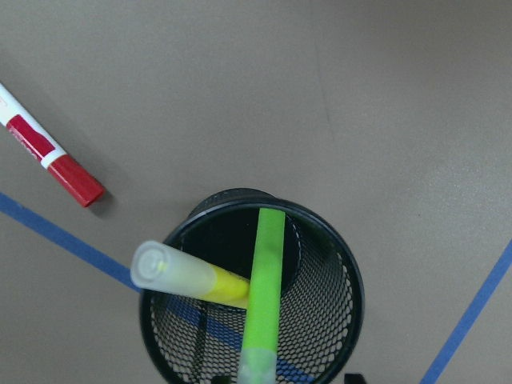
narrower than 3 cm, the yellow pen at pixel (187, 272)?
yes
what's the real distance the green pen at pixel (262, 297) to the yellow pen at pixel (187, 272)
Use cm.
That's roughly 4.1 cm.
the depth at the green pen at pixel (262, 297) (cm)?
16.0 cm, roughly.
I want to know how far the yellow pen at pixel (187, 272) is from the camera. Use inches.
Roughly 5.3 in.
